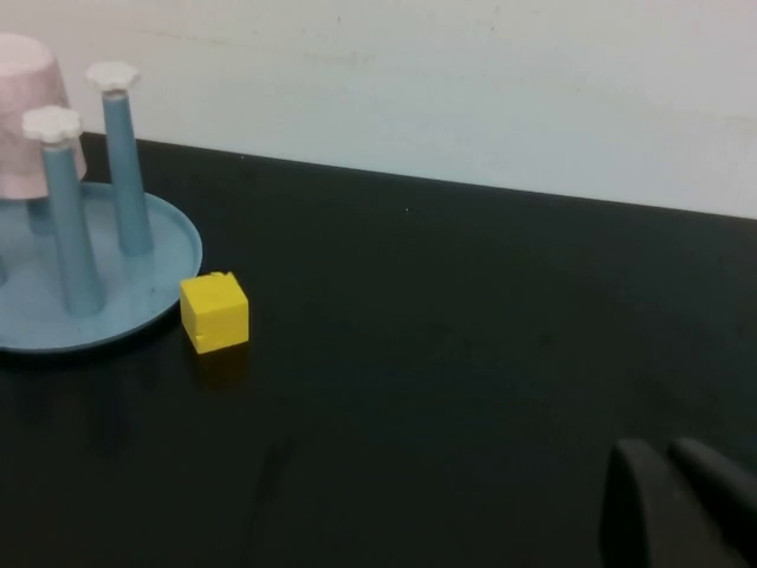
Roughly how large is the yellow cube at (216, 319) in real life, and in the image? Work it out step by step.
Real size ≈ 3.6 cm
Edges: (205, 276), (224, 347)
Apparent size = √((224 - 205)² + (347 - 276)²) = 73 px
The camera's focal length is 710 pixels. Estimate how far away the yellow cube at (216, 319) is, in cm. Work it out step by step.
Distance = focal length · real size / apparent size = 710 · 3.6 / 73 = 35.0 cm
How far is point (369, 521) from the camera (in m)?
0.282
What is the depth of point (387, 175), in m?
0.493
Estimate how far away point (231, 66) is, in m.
0.461
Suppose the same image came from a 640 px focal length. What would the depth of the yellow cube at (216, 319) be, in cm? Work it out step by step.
Distance = focal length · real size / apparent size = 640 · 3.6 / 73 = 31.6 cm
